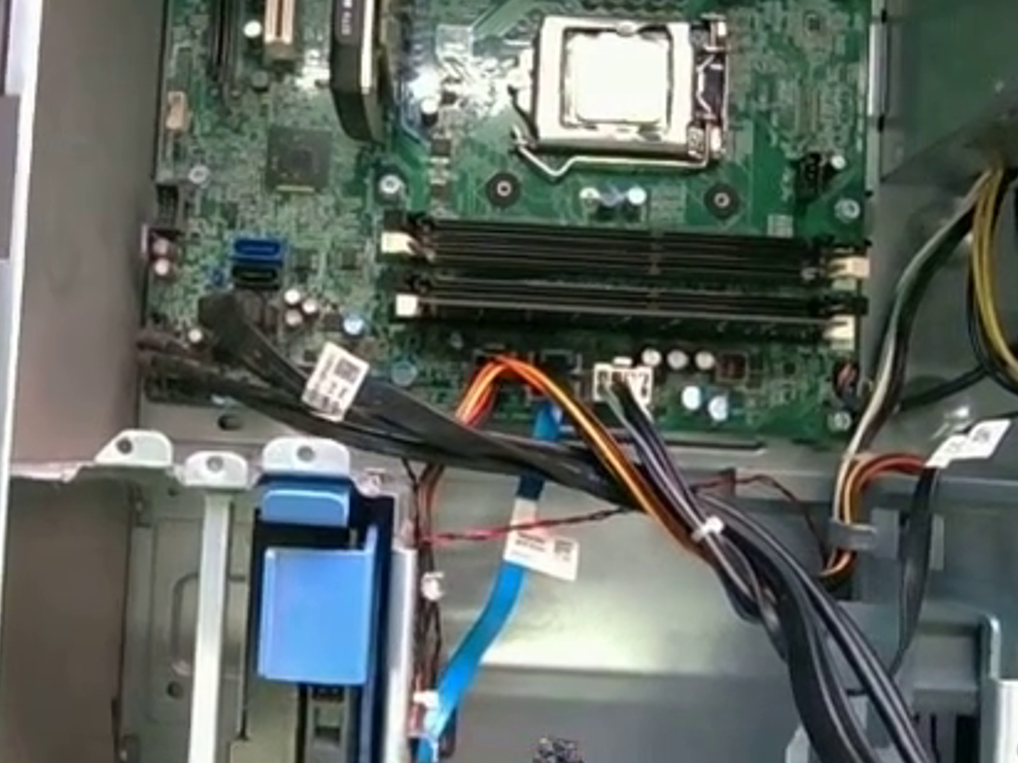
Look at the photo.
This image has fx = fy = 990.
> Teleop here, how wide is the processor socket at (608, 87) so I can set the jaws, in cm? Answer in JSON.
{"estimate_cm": 4.6}
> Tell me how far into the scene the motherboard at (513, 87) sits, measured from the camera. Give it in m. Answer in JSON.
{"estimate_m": 0.336}
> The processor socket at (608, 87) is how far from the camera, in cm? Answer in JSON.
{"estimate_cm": 33.2}
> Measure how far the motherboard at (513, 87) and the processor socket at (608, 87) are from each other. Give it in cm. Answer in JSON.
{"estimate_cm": 3.2}
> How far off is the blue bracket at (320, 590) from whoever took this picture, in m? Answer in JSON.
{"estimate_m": 0.193}
